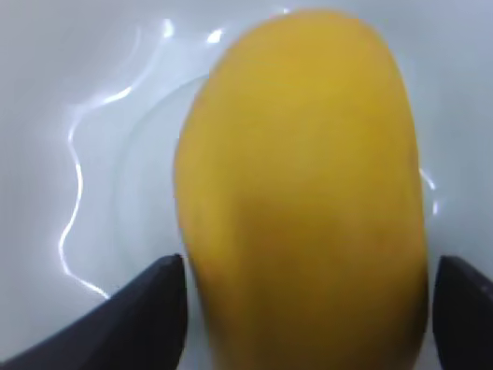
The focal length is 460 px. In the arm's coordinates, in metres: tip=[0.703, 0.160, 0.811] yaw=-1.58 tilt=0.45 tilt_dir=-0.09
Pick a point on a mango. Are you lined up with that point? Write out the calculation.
Mango: pixel (299, 192)
Spot straight below the gripper: (309, 302)
Error right in the image ~ -0.004 m
Error up in the image ~ 0.028 m
Image right, in the arm's axes = (cos(yaw), sin(yaw)) = (cos(-1.58), sin(-1.58)) = (-0.009, -1.000)
Image up, in the arm's axes = (-sin(yaw), cos(yaw)) = (1.000, -0.009)
Move = error right * image right + error up * image up = -0.004 * (-0.009, -1.000) + 0.028 * (1.000, -0.009) = (0.028, 0.004) m
Goal = tip + move = (0.703, 0.160) + (0.028, 0.004) = (0.731, 0.164) m
Length of the move = sqrt(0.028**2 + 0.004**2) = 0.028 m
Lined up (within 0.02 m)? 0.028 >= 0.02, so no
